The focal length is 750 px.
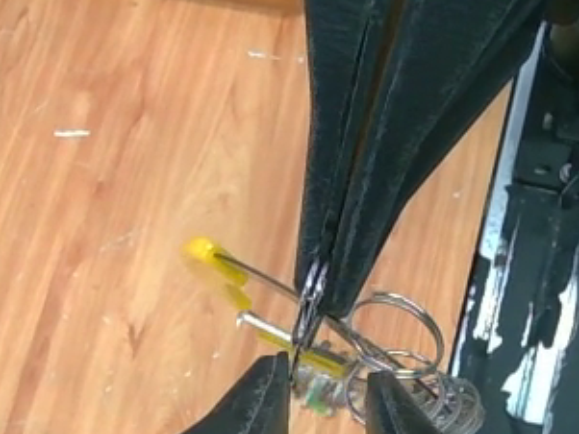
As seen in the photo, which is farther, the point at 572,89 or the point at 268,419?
the point at 572,89

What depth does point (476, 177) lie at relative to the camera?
0.496 meters

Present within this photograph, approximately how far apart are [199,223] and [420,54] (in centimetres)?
40.3

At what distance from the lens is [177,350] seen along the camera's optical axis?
493 mm

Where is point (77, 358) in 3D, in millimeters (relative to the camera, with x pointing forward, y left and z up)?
(502, 141, -95)

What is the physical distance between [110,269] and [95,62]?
0.158 meters

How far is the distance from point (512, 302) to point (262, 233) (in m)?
0.169

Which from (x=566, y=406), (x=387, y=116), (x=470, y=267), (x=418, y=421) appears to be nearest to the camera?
(x=418, y=421)

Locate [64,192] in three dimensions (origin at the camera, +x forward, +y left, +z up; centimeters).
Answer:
(54.0, 15.8, 1.6)

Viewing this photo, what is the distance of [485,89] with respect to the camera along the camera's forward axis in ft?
0.543

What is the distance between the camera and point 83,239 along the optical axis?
52.8 centimetres

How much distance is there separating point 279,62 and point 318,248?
0.414 m

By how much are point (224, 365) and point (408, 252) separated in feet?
0.462

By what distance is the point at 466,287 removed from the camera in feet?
1.575

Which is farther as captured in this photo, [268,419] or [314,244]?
[314,244]

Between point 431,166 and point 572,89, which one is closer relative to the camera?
point 431,166

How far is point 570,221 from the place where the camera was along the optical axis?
476 mm

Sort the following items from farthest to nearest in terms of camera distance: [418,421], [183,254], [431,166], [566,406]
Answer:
[183,254], [566,406], [431,166], [418,421]

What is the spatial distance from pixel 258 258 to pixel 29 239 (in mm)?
164

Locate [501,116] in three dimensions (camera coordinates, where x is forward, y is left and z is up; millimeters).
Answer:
(506, -142, 67)

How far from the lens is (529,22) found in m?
0.161

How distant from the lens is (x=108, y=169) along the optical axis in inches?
21.26

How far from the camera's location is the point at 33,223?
0.537 metres
